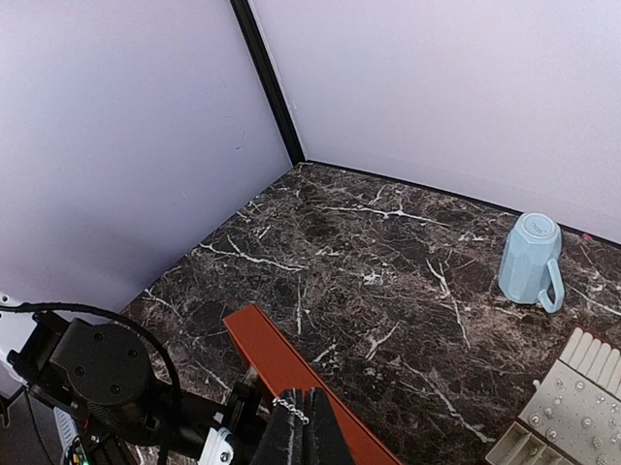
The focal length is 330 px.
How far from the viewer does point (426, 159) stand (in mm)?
628

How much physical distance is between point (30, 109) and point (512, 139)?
0.853m

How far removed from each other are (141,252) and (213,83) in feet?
1.378

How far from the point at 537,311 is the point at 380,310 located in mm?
228

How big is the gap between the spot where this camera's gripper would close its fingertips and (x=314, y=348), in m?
0.372

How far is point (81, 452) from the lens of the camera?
1.247ft

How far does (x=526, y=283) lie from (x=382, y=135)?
0.430 meters

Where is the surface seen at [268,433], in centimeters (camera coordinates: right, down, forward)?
(-0.8, 4.7, 6.7)

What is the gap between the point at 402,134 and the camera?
2.075 feet

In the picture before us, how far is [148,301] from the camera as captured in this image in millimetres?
631

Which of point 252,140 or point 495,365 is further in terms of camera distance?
point 252,140

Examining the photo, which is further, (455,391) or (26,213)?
(26,213)

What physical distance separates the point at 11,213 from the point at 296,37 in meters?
0.694

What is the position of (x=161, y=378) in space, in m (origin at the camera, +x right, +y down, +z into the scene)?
(-0.227, 0.236, 0.472)

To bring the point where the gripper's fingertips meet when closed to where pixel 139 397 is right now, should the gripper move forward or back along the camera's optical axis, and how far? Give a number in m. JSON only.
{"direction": "forward", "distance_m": 0.076}

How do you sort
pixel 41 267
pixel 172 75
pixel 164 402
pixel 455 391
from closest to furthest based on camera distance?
pixel 164 402, pixel 455 391, pixel 41 267, pixel 172 75

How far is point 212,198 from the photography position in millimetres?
788

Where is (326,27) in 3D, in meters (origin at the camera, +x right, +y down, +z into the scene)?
(0.050, -0.410, 0.576)

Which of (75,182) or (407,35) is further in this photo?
(75,182)

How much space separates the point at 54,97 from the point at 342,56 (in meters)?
0.569

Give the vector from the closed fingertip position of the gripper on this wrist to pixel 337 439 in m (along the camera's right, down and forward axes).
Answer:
(0.008, -0.005, -0.028)

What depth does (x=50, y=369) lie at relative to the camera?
8.10 inches

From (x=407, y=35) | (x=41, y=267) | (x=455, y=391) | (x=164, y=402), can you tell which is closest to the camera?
(x=164, y=402)

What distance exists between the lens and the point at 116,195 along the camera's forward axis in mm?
618

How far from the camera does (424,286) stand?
1.539ft

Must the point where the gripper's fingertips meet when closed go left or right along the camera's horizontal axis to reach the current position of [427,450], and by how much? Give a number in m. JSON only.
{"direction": "right", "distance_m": 0.139}

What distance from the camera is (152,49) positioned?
0.572 meters
